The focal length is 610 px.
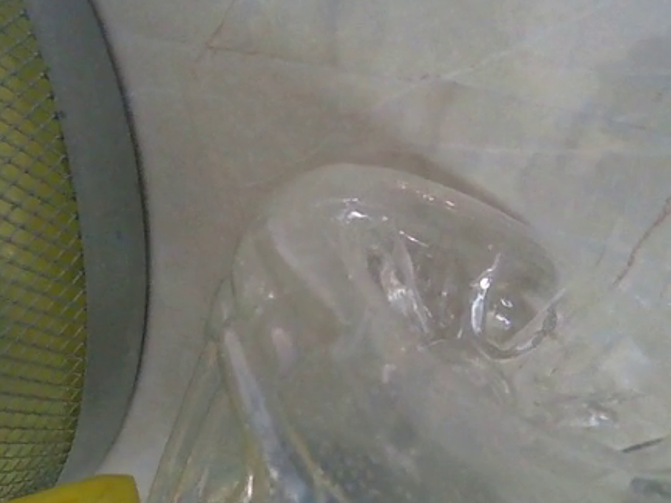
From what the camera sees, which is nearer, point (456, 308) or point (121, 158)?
point (456, 308)

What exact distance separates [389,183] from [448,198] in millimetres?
11

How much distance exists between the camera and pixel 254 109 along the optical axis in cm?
11.9

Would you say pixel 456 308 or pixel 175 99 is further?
pixel 175 99

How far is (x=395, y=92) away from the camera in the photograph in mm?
104

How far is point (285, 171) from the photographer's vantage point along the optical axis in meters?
0.118

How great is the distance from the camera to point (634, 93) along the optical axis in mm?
86

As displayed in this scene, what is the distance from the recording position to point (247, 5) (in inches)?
4.53

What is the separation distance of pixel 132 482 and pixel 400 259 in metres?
0.053

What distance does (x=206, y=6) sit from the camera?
120mm

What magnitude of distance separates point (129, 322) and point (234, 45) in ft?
0.216

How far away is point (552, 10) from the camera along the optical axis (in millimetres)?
90

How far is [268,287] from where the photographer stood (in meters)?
0.112

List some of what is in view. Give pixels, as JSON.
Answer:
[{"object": "small clear bottle", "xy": [474, 412]}]

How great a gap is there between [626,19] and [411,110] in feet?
0.116

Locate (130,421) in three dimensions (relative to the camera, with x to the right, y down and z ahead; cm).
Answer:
(-5.2, 4.3, 15.6)

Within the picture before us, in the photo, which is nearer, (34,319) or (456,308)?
(456,308)

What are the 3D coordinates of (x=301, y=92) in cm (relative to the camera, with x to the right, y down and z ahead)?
(-0.6, -2.9, 11.3)
